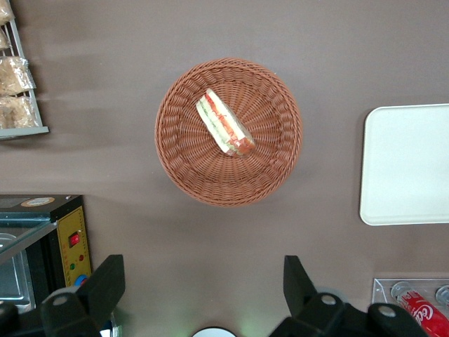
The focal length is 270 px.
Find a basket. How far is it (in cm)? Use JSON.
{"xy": [182, 168], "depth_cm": 58.4}
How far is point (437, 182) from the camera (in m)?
0.60
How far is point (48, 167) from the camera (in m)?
0.62
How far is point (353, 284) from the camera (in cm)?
66.2
